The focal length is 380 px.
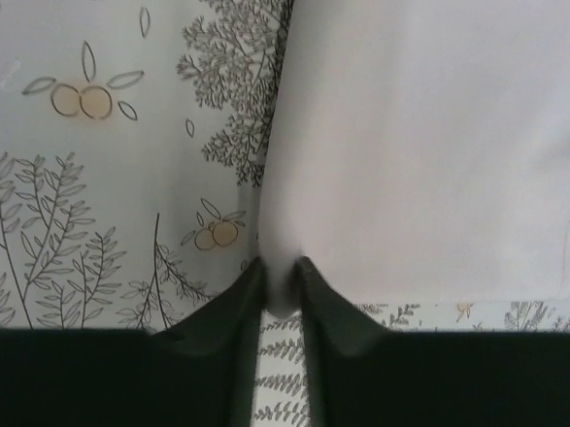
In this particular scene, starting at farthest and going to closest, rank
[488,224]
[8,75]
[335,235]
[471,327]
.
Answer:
[471,327] > [488,224] > [335,235] > [8,75]

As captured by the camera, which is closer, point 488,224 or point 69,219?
point 69,219

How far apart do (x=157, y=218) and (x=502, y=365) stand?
4.70 inches

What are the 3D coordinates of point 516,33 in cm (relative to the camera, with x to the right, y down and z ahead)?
(8.6, -6.7, 14.1)

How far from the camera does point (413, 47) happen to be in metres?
0.13

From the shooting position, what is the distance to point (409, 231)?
0.533 feet

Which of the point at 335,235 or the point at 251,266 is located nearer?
the point at 251,266

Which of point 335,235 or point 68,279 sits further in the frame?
point 335,235

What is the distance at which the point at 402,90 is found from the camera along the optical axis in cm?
13.8

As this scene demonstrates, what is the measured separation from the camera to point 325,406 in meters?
0.06

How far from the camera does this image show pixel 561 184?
173mm

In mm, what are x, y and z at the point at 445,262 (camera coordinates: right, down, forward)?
(73, 22, 174)

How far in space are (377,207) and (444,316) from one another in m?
0.09

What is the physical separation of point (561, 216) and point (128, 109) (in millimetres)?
193

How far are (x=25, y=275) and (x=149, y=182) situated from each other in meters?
0.05

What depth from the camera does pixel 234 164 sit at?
0.14 meters

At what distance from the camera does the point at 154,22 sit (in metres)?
0.11

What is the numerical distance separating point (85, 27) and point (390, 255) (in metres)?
0.14

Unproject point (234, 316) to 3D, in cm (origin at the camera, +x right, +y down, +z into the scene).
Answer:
(-1.2, 2.4, 8.7)

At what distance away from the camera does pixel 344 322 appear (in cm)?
8.3

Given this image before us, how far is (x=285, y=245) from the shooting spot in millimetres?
143

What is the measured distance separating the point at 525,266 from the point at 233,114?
15.8 cm

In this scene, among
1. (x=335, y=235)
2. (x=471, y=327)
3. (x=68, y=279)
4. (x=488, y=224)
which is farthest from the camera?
(x=471, y=327)
